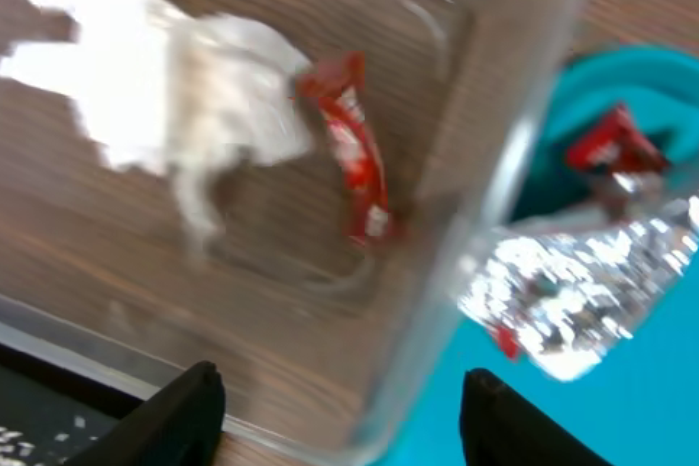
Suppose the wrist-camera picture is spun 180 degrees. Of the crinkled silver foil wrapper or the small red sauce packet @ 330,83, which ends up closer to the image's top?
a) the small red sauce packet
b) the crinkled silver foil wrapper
b) the crinkled silver foil wrapper
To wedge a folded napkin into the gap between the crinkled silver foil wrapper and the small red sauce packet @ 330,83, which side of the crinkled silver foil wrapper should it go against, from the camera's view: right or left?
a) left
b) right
a) left
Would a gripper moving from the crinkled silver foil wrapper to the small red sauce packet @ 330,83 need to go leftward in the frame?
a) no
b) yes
b) yes
